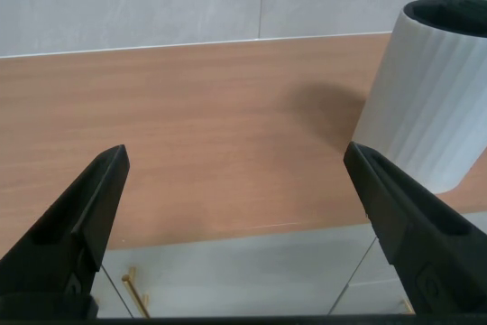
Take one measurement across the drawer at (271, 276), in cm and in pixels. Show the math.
Physical span ≈ 37.8 cm
Endpoints: (120, 292), (354, 268)
Span in pixels = √((354 - 120)² + (292 - 268)²) = 235 px
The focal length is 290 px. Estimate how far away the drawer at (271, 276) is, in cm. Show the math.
Distance = focal length × physical span / span in pixels = 290 × 37.8 / 235 = 46.6 cm
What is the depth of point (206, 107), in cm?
54.0
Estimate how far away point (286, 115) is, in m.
0.518
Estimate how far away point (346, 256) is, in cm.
44.2
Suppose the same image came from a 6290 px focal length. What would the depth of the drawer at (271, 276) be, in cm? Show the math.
Distance = focal length × physical span / span in pixels = 6290 × 37.8 / 235 = 1011.8 cm
